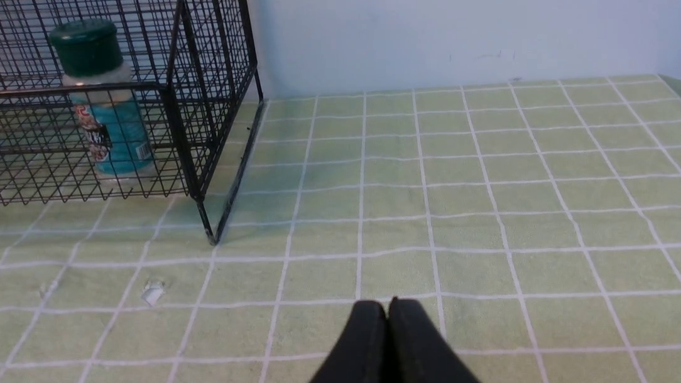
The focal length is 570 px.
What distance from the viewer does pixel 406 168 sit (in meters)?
0.457

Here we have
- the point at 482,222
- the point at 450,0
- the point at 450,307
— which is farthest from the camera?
the point at 450,0

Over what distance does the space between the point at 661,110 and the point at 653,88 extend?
50 mm

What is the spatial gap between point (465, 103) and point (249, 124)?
0.682 ft

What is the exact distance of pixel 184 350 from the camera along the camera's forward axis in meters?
0.323

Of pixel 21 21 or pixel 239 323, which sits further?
pixel 21 21

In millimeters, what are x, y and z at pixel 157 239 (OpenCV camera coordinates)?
(-128, 34, 408)

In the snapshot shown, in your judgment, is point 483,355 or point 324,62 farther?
point 324,62

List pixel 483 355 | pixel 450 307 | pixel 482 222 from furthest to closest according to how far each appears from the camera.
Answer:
pixel 482 222 > pixel 450 307 > pixel 483 355

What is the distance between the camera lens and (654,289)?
327mm

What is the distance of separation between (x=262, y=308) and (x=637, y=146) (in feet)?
1.075

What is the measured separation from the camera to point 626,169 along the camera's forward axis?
0.430m

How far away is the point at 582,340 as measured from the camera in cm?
30.2

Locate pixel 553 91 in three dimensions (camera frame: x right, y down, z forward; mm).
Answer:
(209, -98, 552)

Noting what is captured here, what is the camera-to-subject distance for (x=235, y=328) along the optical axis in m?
0.333

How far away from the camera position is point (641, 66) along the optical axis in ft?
1.853

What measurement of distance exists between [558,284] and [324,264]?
0.146 m

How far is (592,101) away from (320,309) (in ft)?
1.146

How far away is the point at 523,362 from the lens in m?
0.294

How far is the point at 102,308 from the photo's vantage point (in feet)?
1.170

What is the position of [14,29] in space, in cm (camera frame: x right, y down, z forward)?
(-30.8, -15.4, 55.8)

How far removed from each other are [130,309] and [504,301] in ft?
0.737

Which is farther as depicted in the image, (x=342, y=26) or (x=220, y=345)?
(x=342, y=26)
